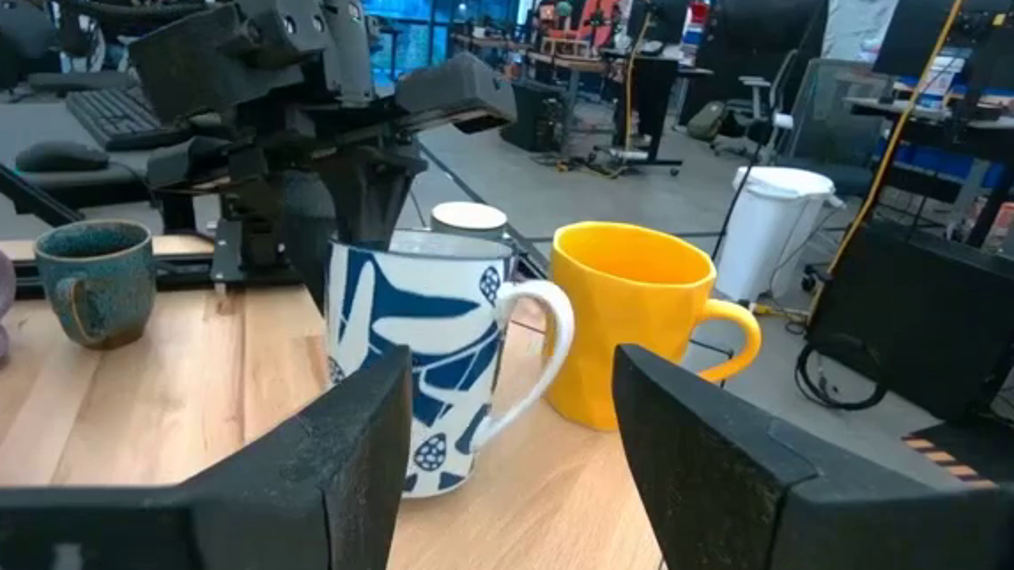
> Suppose the image is rotated so its left edge becomes the top edge. Would the handle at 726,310 be below or above the dark speckled mug at 108,271? Return JSON.
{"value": "below"}
> If they were exactly equal in size, which would fill less of the frame: the dark speckled mug at 108,271 or the handle? Return JSON.
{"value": "the dark speckled mug"}
> Would moving the orange mug at 643,266 a bit to the left, as the camera sees it, bring it sideways closer to the dark speckled mug at 108,271? Return JSON.
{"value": "yes"}
> Which side should I shove the handle from, right or left, so it slides out of the frame across the closer side edge? Return JSON.
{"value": "left"}
> If a radar at the camera scanned the scene, which of the orange mug at 643,266 or the dark speckled mug at 108,271 would give the shorter echo delay? Return JSON.
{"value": "the orange mug"}
